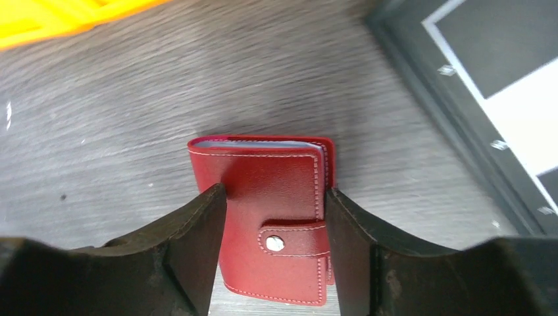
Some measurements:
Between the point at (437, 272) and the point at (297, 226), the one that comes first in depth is the point at (437, 272).
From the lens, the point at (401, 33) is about 99mm away.
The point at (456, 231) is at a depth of 151mm.
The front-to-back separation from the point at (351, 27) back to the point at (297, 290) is 49mm.
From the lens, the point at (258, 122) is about 152mm away.
